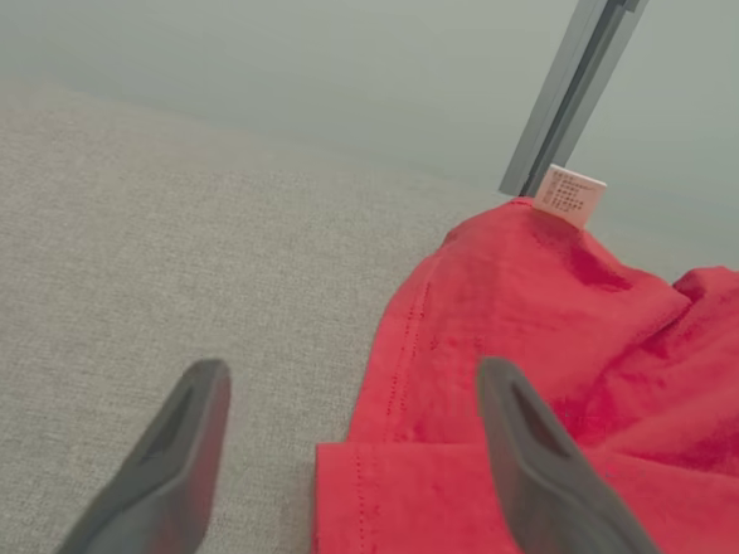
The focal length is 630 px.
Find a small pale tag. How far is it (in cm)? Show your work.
Location: (570, 197)
Edge pixels: (540, 182), (596, 208)
Size in pixels = sqrt((596 - 540)^2 + (208 - 182)^2) = 62 px
Real size ≈ 2.8 cm
Depth = focal length * real size / size in pixels = 630 * 2.8 / 62 = 28.5 cm
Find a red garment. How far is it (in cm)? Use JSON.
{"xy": [691, 446], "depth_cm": 23.2}
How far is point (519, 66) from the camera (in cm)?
68.5
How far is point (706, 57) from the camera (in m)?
0.685
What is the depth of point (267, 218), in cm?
32.2
